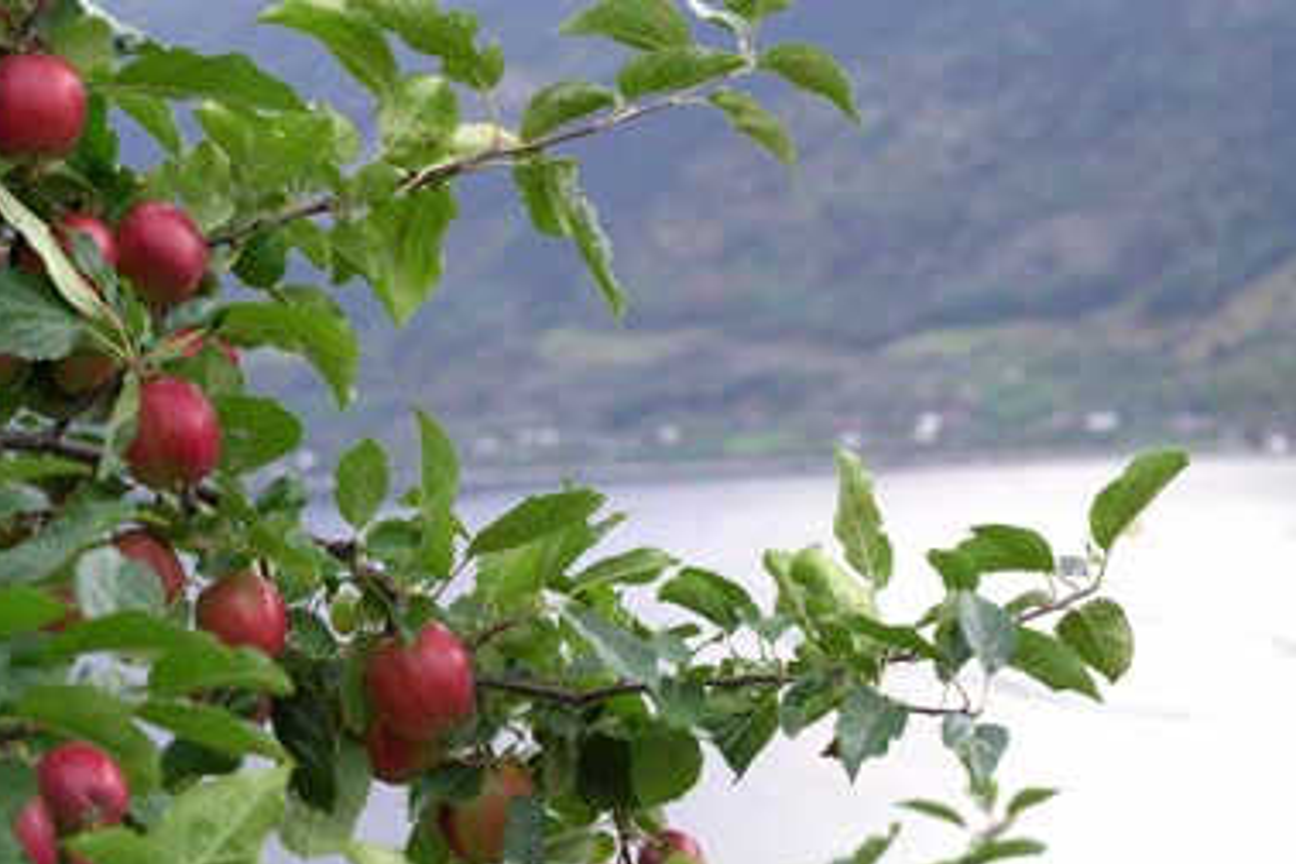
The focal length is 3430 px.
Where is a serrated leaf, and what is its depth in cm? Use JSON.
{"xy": [862, 522], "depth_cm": 210.3}
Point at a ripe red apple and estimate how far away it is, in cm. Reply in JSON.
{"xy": [423, 684], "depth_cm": 192.7}
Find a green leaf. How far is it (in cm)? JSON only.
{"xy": [204, 80], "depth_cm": 188.4}
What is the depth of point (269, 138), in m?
1.979
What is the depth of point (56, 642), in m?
1.512
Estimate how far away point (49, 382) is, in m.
1.964
